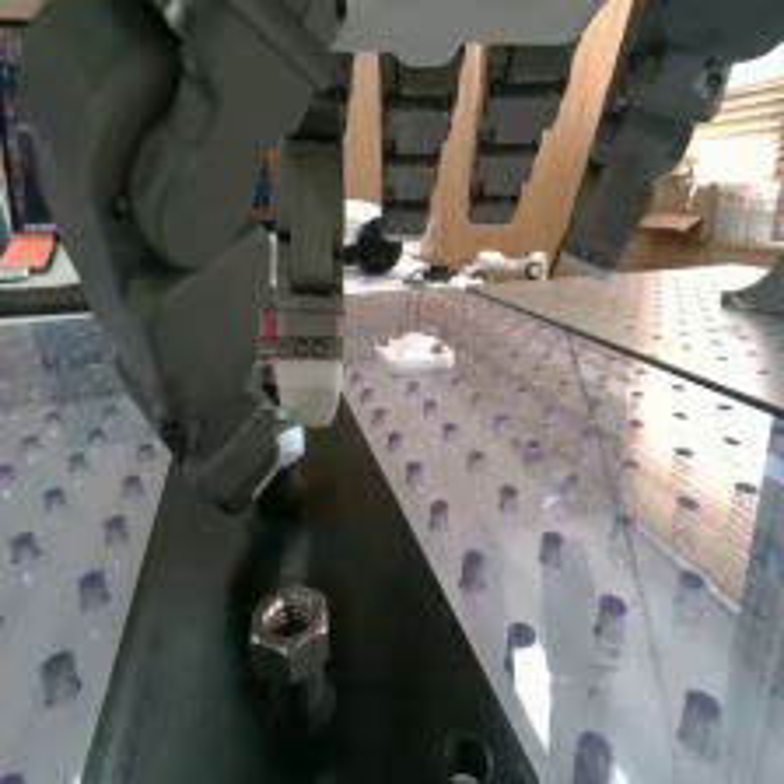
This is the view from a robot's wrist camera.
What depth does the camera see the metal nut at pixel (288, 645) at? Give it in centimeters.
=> 7.6 cm.
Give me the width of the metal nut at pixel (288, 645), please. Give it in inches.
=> 0.5 in.
